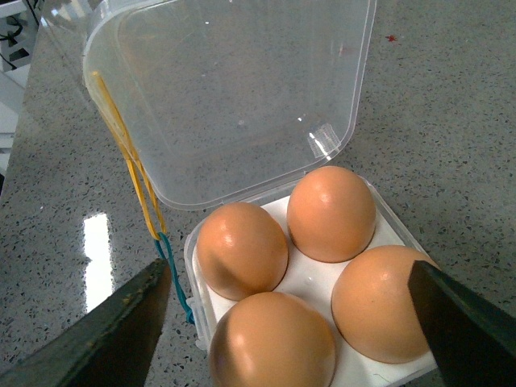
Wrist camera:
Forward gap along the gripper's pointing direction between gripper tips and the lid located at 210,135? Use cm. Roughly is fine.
16 centimeters

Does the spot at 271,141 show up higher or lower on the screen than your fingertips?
higher

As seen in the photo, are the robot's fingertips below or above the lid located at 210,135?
below

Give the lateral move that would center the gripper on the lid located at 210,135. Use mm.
44 millimeters left

